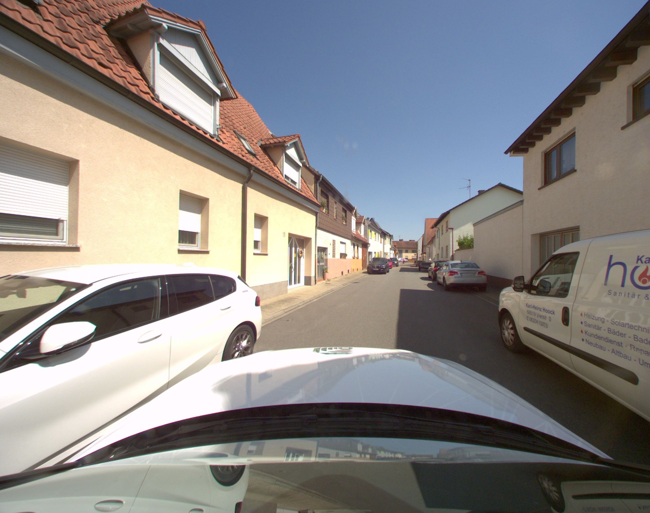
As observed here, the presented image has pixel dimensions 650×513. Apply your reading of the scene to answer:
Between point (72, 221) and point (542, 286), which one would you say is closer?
point (542, 286)

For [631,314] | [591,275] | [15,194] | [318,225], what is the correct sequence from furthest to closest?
1. [318,225]
2. [15,194]
3. [591,275]
4. [631,314]

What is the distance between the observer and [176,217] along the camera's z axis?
5.19 metres

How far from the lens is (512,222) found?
10867mm

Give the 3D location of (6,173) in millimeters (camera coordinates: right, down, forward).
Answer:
(-4225, -1057, 3180)

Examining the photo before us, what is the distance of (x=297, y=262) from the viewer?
1200cm

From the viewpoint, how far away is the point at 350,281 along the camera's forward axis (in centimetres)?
1584

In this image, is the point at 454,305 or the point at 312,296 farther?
the point at 312,296

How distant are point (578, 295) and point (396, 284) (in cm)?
1136

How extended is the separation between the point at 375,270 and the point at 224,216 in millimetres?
18098

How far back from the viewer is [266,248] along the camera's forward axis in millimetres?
8720

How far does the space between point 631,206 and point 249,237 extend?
939 centimetres

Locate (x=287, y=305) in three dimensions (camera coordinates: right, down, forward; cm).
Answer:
(-135, 160, 780)

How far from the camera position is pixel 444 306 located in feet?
25.5

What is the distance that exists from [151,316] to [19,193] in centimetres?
300

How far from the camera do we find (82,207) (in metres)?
3.71

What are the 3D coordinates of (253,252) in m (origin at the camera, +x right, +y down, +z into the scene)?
(-2.47, -0.08, 7.90)

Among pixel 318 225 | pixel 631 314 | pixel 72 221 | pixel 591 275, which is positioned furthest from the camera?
pixel 318 225

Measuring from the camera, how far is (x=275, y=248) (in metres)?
9.24

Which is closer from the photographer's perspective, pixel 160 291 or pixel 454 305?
pixel 160 291

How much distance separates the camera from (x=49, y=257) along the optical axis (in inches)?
133

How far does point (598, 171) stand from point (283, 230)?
9.44 m

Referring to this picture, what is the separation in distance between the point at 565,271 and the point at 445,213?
24.4m
